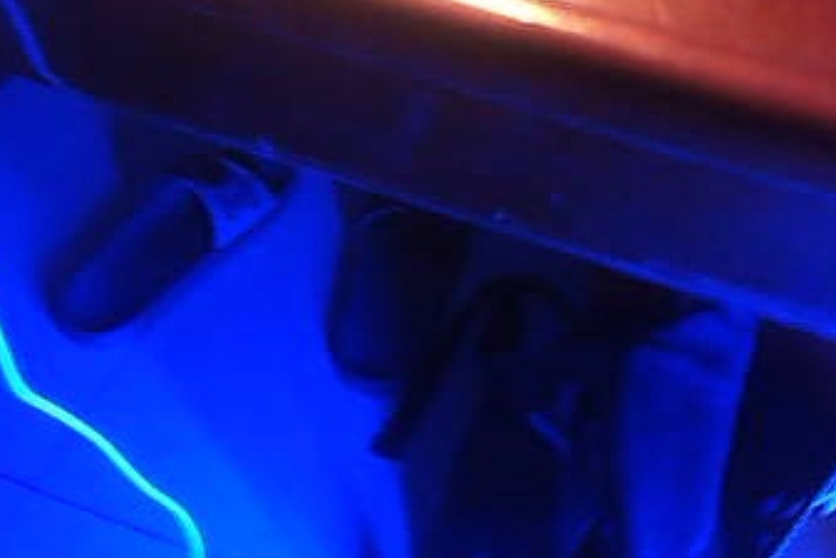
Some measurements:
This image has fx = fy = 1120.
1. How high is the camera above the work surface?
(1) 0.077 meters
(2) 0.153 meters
2
